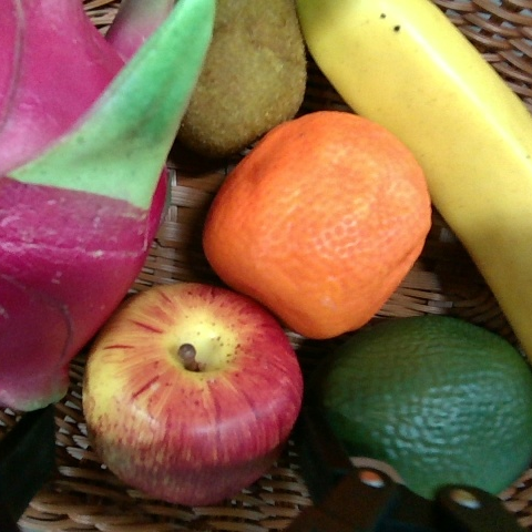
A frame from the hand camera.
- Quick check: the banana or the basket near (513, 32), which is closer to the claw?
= banana
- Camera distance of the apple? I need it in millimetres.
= 124
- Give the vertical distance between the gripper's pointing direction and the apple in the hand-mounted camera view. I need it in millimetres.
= up by 34
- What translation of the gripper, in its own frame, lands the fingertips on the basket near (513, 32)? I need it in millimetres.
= right by 128, up by 153 and forward by 12
